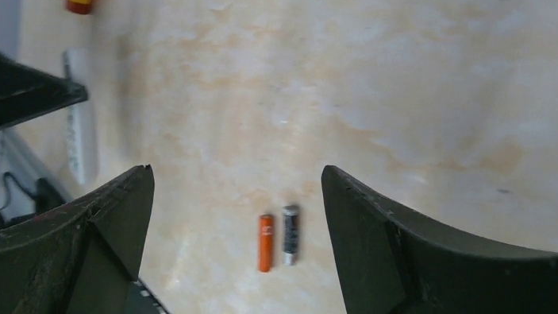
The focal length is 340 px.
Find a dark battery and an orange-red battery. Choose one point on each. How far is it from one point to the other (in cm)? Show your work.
Dark battery: at (292, 208), depth ≈ 24.7 cm
Orange-red battery: at (266, 220), depth ≈ 25.9 cm
Offset in the image plane ≈ 2.2 cm
Depth offset = 25.9 - 24.7 = 1.2 cm
Straight-line distance = √(offset in the image plane² + depth offset²) = √(2.2² + 1.2²) = 2.5 cm
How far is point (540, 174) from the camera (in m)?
0.160
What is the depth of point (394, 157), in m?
0.202
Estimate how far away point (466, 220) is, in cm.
18.0
